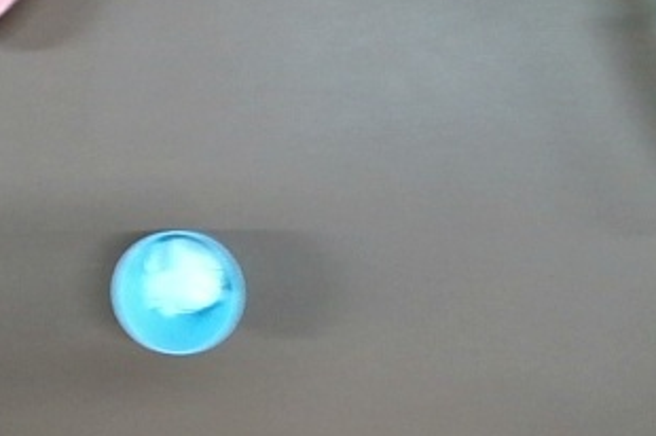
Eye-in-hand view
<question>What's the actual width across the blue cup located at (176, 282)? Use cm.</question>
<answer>9.2 centimeters.</answer>
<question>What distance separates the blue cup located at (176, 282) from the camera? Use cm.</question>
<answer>57.5 centimeters.</answer>
